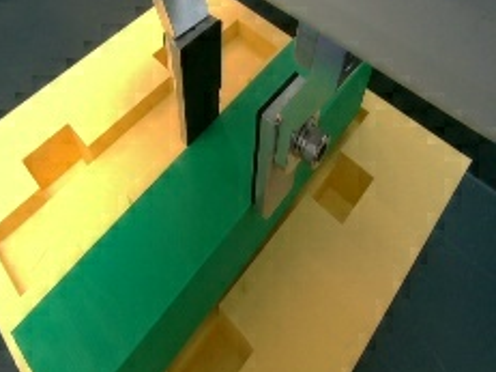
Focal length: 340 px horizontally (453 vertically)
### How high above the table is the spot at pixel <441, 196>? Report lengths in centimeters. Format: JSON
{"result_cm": 5.4}

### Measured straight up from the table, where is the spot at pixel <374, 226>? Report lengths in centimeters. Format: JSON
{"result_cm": 5.4}

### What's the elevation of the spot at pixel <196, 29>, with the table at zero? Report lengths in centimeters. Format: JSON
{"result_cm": 12.6}

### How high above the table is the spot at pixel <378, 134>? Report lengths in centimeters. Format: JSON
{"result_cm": 5.4}

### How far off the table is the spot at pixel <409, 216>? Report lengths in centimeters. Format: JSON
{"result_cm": 5.4}

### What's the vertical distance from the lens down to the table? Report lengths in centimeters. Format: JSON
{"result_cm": 20.3}

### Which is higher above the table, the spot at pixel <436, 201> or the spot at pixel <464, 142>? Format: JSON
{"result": "spot at pixel <436, 201>"}

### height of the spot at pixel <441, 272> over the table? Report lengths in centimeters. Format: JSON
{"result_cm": 0.0}

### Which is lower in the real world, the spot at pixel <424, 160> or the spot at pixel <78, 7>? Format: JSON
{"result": "spot at pixel <78, 7>"}

